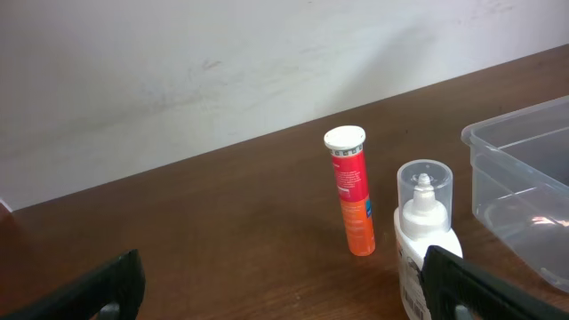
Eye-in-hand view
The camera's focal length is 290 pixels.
- With sorted(objs, key=lambda o: -o.x), would the white cap @ <423, 174> appear before or after a detection at the image's centre column?
A. before B. after
- A
- Would packing the white bottle @ <421, 216> away shrink the tally of items left of the gripper in the camera's view?
A. yes B. no
- B
- Are both of these false from the camera's view: 'the white cap @ <423, 174> is right of the gripper' and 'the gripper is left of the white cap @ <423, 174>'?
A. yes B. no
- B
